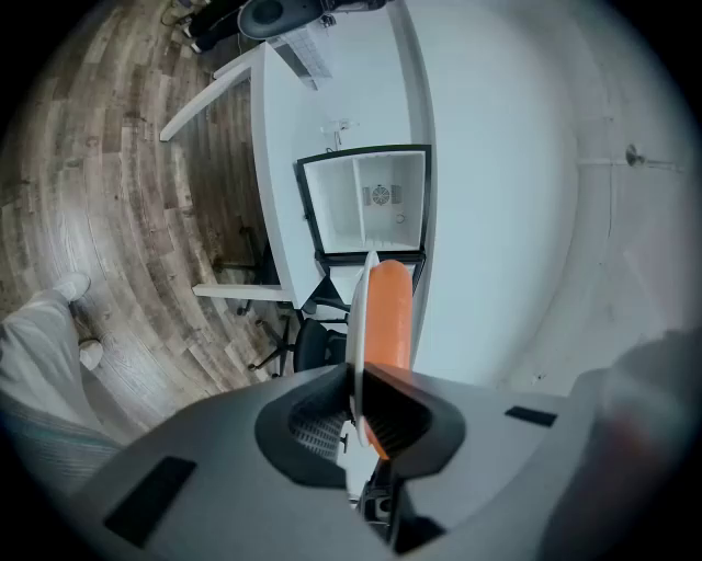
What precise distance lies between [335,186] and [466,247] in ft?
3.729

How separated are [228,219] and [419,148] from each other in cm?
123.8

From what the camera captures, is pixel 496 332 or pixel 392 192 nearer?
pixel 392 192

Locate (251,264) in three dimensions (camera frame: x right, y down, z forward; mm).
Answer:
(-825, -145, 1241)

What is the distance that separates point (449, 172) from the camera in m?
1.007

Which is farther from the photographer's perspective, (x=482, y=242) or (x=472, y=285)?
(x=472, y=285)

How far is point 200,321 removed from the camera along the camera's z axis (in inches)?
31.37

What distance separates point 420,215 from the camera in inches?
22.67

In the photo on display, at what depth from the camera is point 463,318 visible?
4.903 ft

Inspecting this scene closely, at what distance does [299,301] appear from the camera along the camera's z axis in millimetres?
608

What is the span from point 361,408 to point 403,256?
25.18 inches

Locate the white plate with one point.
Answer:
(357,311)

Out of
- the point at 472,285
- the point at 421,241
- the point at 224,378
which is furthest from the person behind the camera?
the point at 472,285

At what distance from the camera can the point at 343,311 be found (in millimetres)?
1397

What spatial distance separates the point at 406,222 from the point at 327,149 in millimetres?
665

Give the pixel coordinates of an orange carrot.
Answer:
[387,319]

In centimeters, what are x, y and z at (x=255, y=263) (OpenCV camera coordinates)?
(-80.7, -15.6, 126.2)

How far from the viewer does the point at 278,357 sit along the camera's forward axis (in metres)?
1.554

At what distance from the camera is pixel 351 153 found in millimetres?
471
